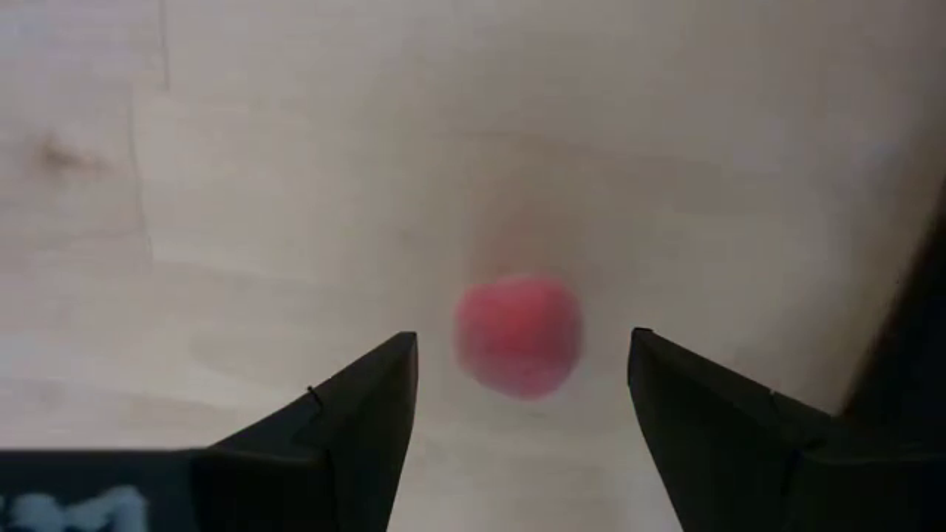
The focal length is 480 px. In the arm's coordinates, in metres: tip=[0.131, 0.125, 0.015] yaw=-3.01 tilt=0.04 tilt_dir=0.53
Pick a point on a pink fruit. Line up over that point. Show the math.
Pink fruit: pixel (518, 312)
Going straight down, the gripper lands at: (514, 293)
Offset right in the picture ≈ 0.001 m
Offset up in the picture ≈ -0.006 m
Picture right, in the arm's axes = (cos(yaw), sin(yaw)) = (cos(-3.01), sin(-3.01)) = (-0.991, -0.131)
Picture up, in the arm's axes = (-sin(yaw), cos(yaw)) = (0.131, -0.991)
Move = offset right * picture right + offset up * picture up = 0.001 * (-0.991, -0.131) + (-0.006) * (0.131, -0.991) = (-0.002, 0.006) m
New position = tip + move = (0.131, 0.125) + (-0.002, 0.006) = (0.129, 0.131) m
Length of the move = sqrt((-0.002)^2 + 0.006^2) = 0.006 m
Lined up to begin with (within 0.02 m)? 0.006 < 0.02, so yes
